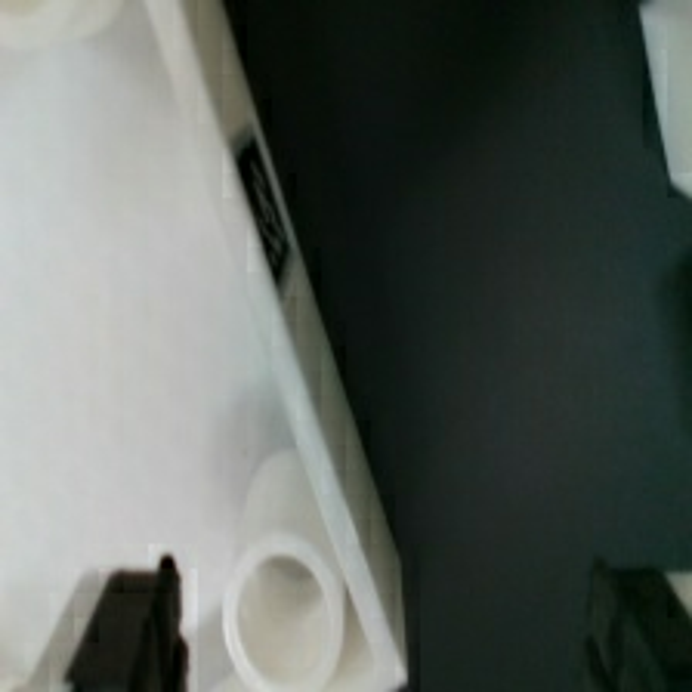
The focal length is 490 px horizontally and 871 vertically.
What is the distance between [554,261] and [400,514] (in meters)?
0.065

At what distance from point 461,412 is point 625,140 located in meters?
0.062

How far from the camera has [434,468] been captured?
0.156 m

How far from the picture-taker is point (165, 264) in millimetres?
142

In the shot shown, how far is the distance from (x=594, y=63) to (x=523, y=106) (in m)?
0.019

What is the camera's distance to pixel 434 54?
5.08 inches

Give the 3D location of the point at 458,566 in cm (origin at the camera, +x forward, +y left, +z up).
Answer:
(16.4, -3.6, -4.3)

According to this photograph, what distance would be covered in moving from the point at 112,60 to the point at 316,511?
0.285ft

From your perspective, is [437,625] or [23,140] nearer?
[23,140]

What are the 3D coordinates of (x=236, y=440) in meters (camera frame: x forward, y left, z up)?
(0.155, 0.036, -0.018)

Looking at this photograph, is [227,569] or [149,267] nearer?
[149,267]

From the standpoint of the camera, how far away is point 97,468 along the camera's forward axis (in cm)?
15.9

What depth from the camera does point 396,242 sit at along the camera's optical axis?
140 mm

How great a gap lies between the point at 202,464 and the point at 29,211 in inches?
2.53

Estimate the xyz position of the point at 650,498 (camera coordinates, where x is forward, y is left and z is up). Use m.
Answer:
(0.157, -0.096, -0.029)

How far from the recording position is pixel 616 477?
0.155 meters

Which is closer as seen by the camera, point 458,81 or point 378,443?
point 458,81

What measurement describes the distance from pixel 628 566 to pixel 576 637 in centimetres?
2.2

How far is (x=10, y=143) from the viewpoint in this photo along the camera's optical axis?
0.136 m

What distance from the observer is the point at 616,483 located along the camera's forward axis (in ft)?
0.511

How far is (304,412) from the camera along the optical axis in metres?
0.117
